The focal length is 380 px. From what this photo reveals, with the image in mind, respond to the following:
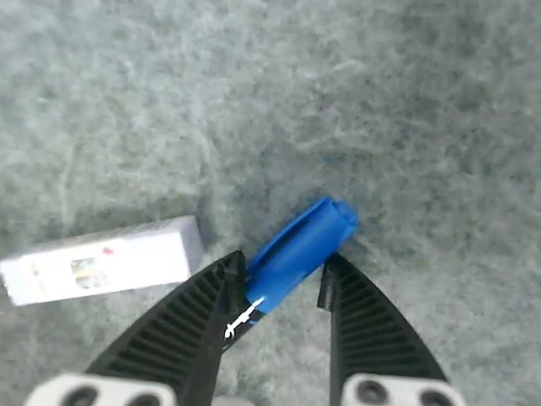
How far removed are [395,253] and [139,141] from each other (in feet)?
0.292

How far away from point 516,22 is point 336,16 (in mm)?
50

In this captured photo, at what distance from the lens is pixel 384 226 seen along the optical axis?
0.121m

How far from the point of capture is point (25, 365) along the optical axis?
5.81 inches

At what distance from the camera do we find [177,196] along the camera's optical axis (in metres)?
0.125

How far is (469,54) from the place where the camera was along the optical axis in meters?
0.108

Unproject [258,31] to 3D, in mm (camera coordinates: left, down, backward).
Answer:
(6, -50, -112)

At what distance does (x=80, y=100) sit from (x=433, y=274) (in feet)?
0.411

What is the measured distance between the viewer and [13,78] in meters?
0.123

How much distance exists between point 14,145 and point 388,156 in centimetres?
12.2

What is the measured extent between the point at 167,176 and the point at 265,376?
7.9cm

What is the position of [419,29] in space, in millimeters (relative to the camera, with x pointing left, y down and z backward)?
(-40, -49, -108)

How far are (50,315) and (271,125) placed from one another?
107 millimetres

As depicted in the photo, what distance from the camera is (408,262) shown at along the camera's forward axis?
12.3 centimetres

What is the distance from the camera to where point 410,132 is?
113 mm

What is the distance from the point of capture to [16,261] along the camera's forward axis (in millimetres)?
118

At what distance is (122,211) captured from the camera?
0.128 meters

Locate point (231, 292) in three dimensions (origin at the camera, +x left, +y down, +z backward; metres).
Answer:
(0.014, 0.027, -0.117)
